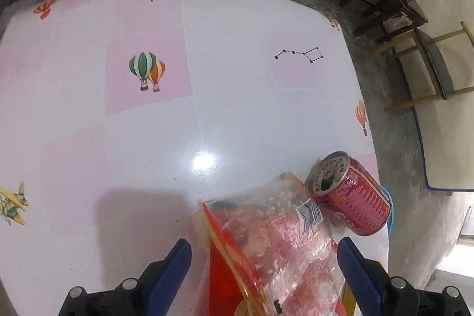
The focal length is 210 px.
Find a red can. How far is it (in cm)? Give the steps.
Position in the image: (351, 196)
Edge pixels: (334, 214), (368, 172)
Size in the image = sqrt((368 - 334)**2 + (214 - 172)**2) = 54 px
Physical size ~ 5.8 cm
Depth = focal length * physical size / size in the image = 210 * 5.8 / 54 = 22.6 cm
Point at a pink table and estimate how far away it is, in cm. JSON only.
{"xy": [127, 139], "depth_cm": 18.2}
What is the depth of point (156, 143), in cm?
19.5
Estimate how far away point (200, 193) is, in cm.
21.5
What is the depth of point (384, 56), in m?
1.09
